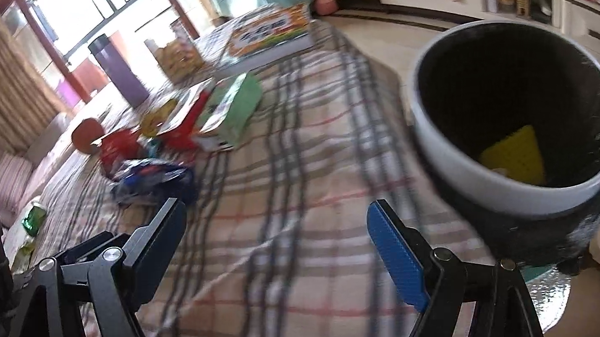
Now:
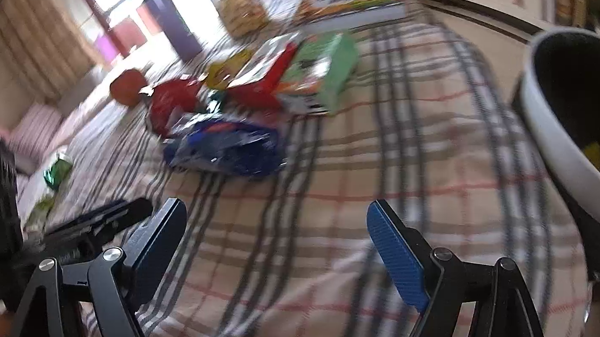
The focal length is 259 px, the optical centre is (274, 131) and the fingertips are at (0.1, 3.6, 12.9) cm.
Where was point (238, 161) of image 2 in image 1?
[164, 195]
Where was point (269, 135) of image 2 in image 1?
[184, 172]
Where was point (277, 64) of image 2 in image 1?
[191, 111]
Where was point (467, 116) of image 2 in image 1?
[341, 136]
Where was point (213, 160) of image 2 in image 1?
[145, 196]
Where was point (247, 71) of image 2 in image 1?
[171, 119]
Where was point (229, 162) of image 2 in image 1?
[156, 196]
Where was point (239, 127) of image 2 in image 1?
[163, 168]
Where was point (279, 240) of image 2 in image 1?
[195, 254]
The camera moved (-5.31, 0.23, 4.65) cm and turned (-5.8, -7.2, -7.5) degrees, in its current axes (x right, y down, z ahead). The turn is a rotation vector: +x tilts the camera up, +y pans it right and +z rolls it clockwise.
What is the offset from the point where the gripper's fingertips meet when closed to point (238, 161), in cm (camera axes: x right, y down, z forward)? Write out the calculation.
Same point in image 1: (164, 195)
Lens distortion: too large to triangulate
Depth by eye ≈ 18.7 cm
Right of the camera = (x - centre x) * depth / focal length = (238 - 274) * 18.7 / 259 = -2.6 cm
Down from the camera = (y - centre y) * depth / focal length = (161 - 131) * 18.7 / 259 = 2.2 cm
Offset = (right, down, depth) - fingertips = (-2.6, 2.2, 18.7) - (0.1, 3.6, 12.9) = (-2.7, -1.4, 5.8) cm
Is that point where the fingertips would close? no
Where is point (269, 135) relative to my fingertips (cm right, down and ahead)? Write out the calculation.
Same point in image 1: (184, 172)
Lens distortion: too large to triangulate
Depth by eye ≈ 19.3 cm
Right of the camera = (x - centre x) * depth / focal length = (269 - 274) * 19.3 / 259 = -0.4 cm
Down from the camera = (y - centre y) * depth / focal length = (135 - 131) * 19.3 / 259 = 0.3 cm
Offset = (right, down, depth) - fingertips = (-0.4, 0.3, 19.3) - (0.1, 3.6, 12.9) = (-0.5, -3.3, 6.4) cm
Is that point where the fingertips would close? no
